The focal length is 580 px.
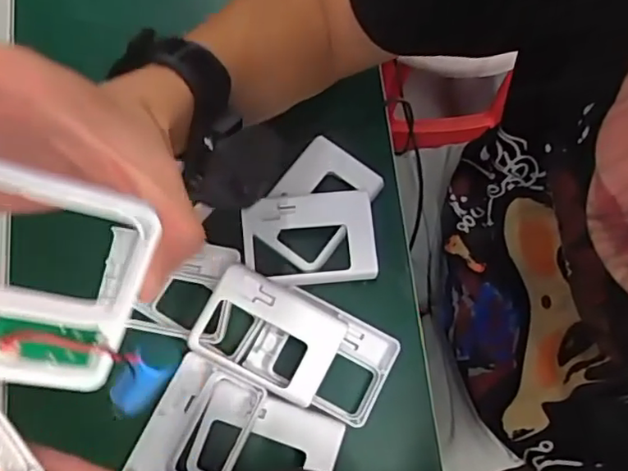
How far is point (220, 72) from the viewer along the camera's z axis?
0.971 ft

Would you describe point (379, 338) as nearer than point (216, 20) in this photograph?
No

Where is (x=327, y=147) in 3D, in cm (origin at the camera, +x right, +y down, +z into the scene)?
(1.0, -6.7, 44.2)

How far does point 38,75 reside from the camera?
17.9 centimetres

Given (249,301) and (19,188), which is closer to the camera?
(19,188)

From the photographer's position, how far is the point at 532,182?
1.353ft

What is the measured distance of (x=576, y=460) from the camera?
333 mm

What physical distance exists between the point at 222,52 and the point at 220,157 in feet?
0.377

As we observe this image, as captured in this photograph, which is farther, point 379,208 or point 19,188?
point 379,208

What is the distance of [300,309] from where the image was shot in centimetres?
39.7

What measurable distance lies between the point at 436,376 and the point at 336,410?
247 mm

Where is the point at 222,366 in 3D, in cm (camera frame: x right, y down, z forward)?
(-6.1, 8.8, 39.0)

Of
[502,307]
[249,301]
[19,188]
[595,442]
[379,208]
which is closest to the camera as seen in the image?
[19,188]

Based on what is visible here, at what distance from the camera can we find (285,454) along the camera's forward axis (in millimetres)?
390

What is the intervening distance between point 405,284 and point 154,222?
12.36 inches

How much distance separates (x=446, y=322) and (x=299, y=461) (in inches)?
8.91

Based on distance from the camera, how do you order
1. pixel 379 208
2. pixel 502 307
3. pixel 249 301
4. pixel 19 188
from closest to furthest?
pixel 19 188
pixel 249 301
pixel 379 208
pixel 502 307

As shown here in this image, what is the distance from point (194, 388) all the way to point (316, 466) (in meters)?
0.098

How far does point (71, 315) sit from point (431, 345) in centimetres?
51.7

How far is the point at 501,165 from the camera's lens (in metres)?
0.419

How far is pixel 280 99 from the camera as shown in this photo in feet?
1.264

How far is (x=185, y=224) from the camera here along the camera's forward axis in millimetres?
187

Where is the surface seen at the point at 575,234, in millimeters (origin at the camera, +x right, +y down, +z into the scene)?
(143, -1, 317)
